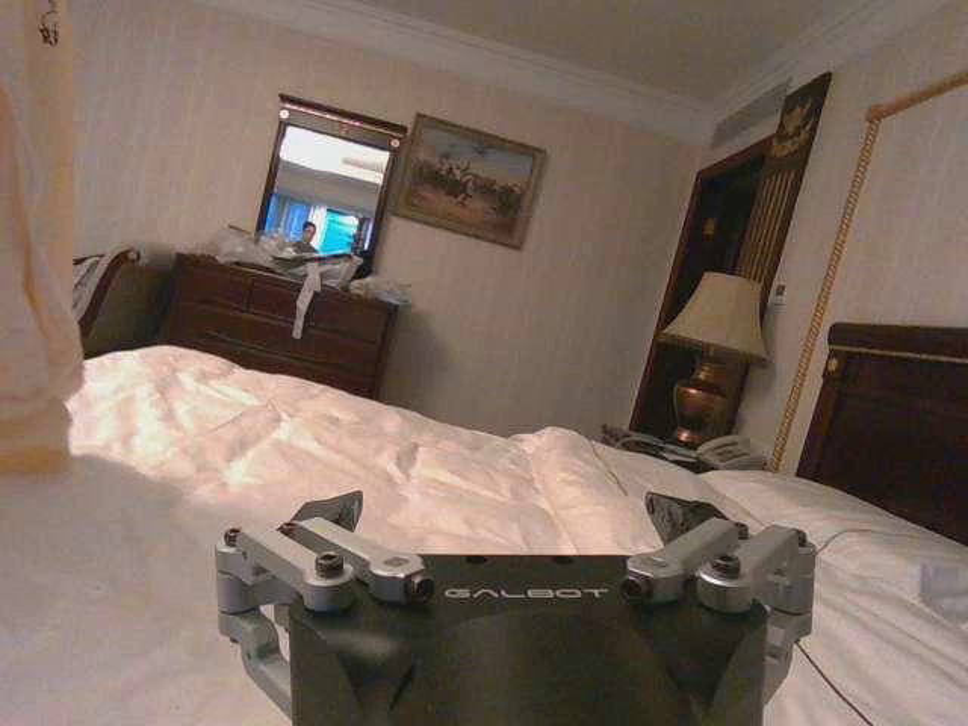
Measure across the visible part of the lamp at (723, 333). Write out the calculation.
True size ≈ 59.4 cm
Opposite edges: (673, 401), (760, 283)
Size in the image = √((760 − 673)² + (401 − 283)²) = 147 px
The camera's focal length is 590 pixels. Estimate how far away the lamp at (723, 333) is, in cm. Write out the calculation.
Depth = focal length × true size / size in the image = 590 × 59.4 / 147 = 238.4 cm
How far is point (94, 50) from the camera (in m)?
3.385
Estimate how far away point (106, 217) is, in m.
3.490
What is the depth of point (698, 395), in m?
2.437
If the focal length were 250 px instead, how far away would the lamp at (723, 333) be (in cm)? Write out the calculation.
Depth = focal length × true size / size in the image = 250 × 59.4 / 147 = 101.0 cm
